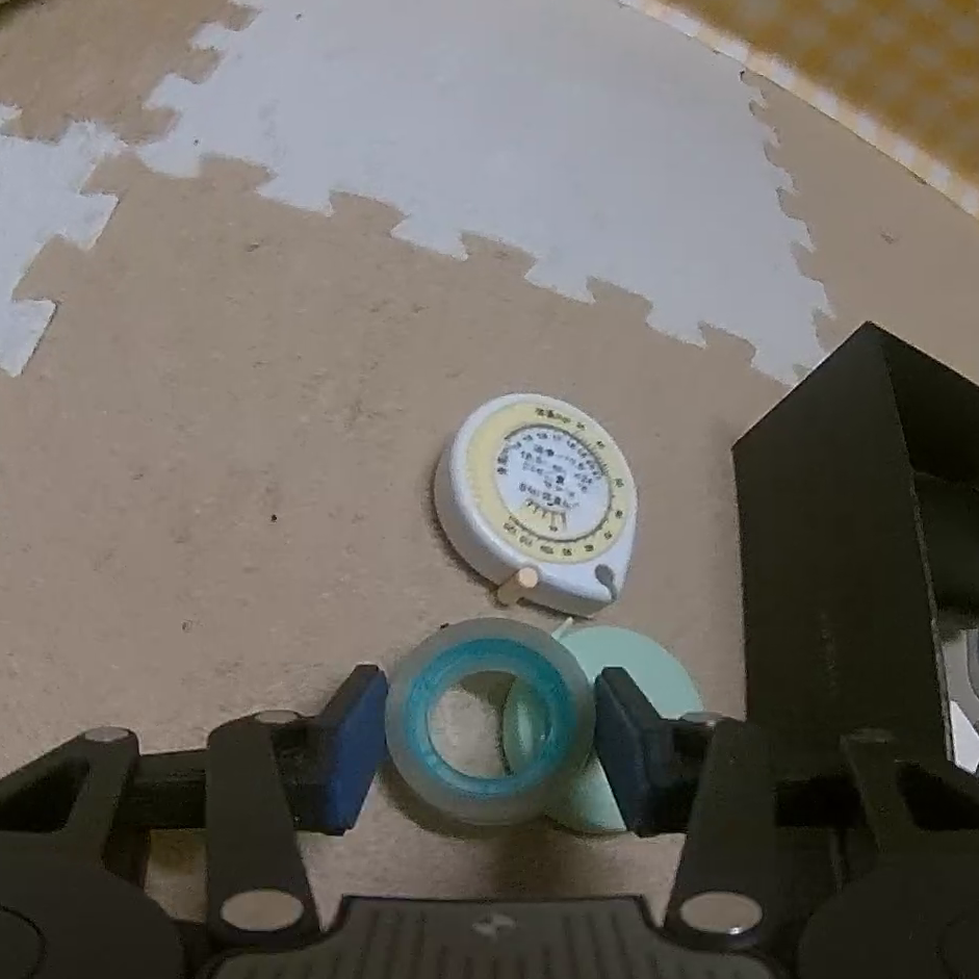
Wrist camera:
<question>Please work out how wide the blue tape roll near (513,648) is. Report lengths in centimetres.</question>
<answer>Close to 4.0 centimeters.</answer>
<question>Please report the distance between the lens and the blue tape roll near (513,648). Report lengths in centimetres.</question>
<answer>I'd say 15.4 centimeters.</answer>
